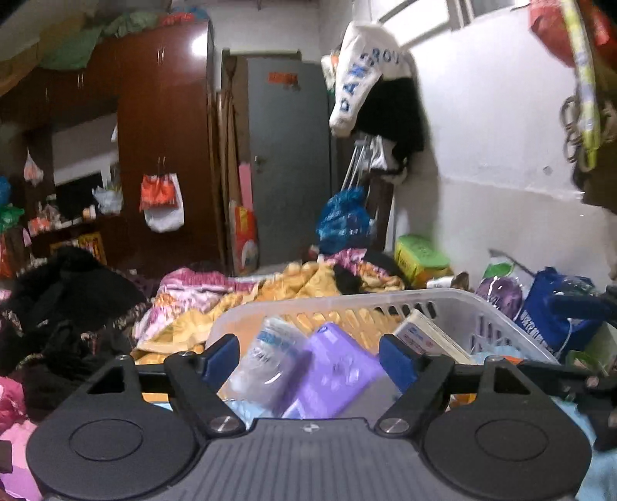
From the viewpoint of this photo, the surface at x=110, y=263 is 2.08 m away.
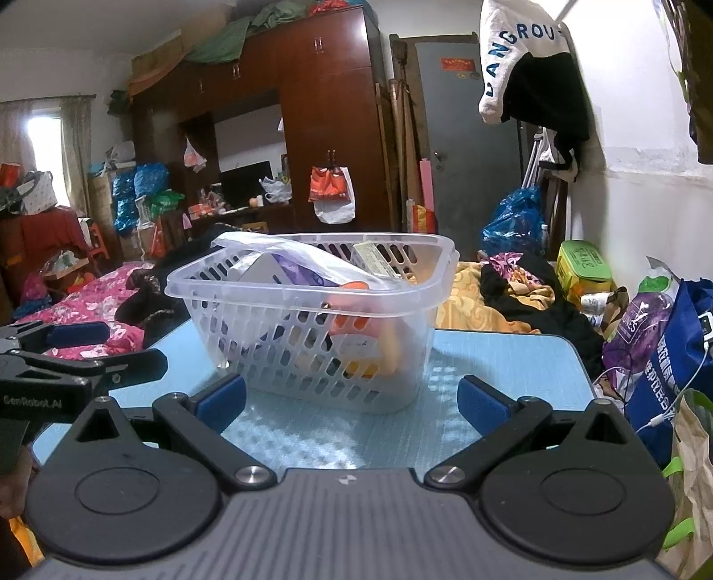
From the viewpoint of this photo, the surface at x=180, y=342 is 0.46 m away.
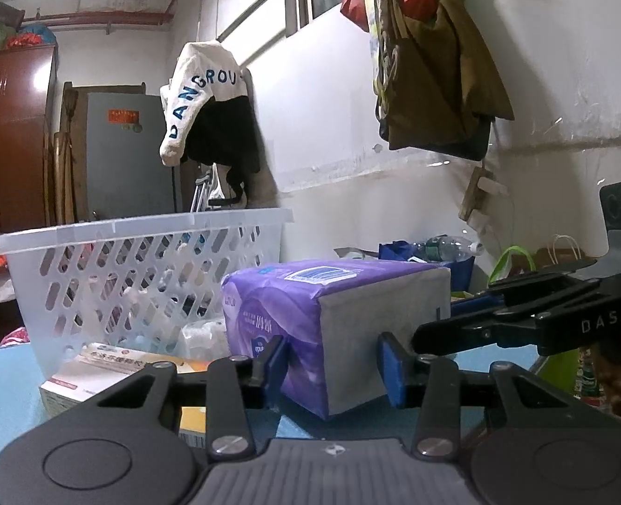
From the viewpoint of this photo, the surface at x=582, y=208 is 0.59 m away.
